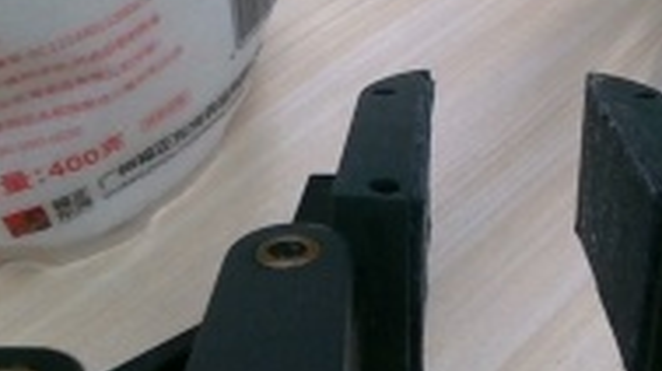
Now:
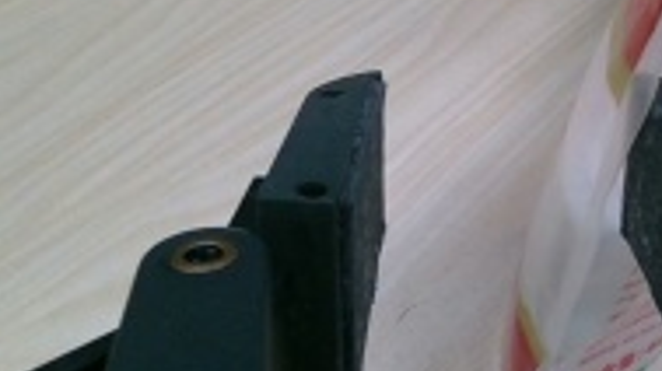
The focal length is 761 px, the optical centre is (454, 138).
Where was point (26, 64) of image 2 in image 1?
out of view
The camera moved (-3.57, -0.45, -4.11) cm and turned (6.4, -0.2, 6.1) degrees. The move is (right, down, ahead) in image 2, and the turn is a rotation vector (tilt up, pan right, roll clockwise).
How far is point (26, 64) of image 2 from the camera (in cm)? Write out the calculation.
Same point in image 1: out of view, so can't triangulate
Depth by eye ≈ 29.9 cm
